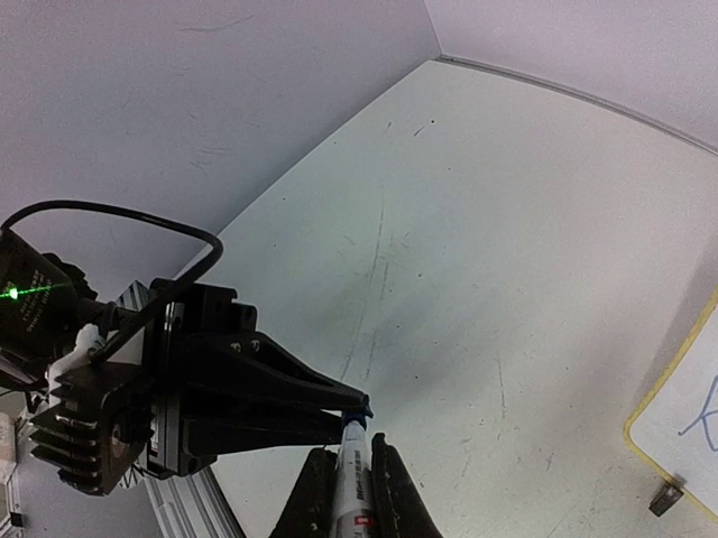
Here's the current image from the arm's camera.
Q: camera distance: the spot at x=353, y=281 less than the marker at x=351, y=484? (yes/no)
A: no
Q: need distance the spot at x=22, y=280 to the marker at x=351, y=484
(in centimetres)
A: 17.3 cm
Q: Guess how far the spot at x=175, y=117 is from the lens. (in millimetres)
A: 520 mm
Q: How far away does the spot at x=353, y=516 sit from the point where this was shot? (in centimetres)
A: 6.7 cm
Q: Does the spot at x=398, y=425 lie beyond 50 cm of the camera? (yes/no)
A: no
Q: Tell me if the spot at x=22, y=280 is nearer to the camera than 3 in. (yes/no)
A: no
